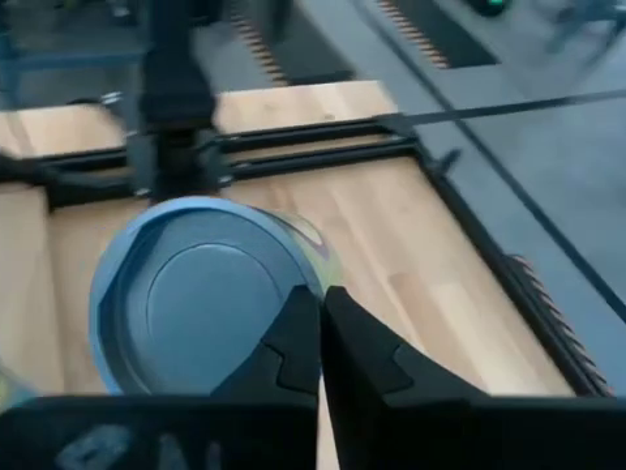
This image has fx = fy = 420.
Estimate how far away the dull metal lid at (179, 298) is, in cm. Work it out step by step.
True size ≈ 6.2 cm
Opposite edges: (99, 370), (270, 218)
Size in the image = √((270 - 99)² + (370 - 218)²) = 229 px
Depth = focal length · true size / size in the image = 420 · 6.2 / 229 = 11.4 cm
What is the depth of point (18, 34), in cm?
173.8
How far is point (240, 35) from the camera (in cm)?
241.5
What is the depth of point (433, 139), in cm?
209.6
